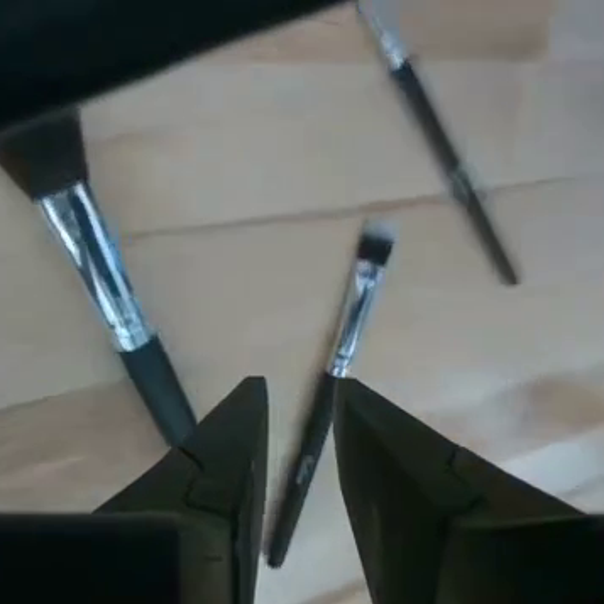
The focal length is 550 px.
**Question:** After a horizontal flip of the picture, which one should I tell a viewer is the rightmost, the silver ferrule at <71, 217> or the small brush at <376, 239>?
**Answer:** the silver ferrule

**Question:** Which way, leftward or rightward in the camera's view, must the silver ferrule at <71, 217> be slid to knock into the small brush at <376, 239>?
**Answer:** rightward

